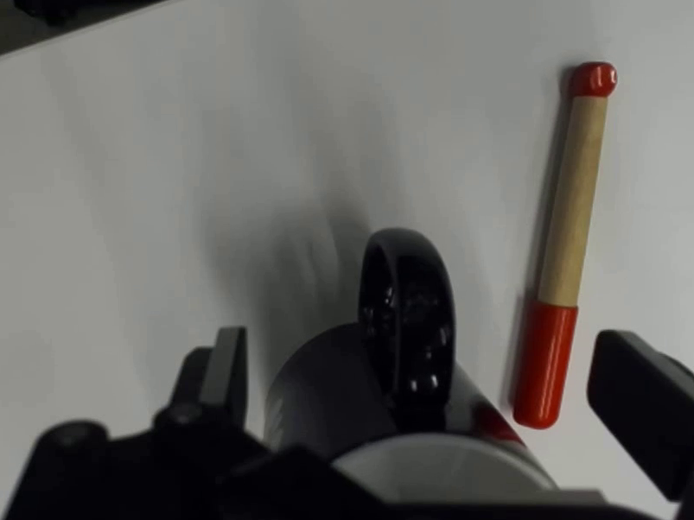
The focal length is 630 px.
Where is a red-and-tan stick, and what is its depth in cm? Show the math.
Pixel: (550, 322)
Edge pixels: (533, 427), (594, 62)
Size in pixels = sqrt((594 - 533)**2 + (427 - 62)**2) = 370 px
True size ~ 14.0 cm
Depth = focal length * true size / size in pixels = 630 * 14.0 / 370 = 23.8 cm
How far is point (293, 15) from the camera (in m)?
0.24
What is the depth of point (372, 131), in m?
0.25
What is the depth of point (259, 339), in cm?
26.5
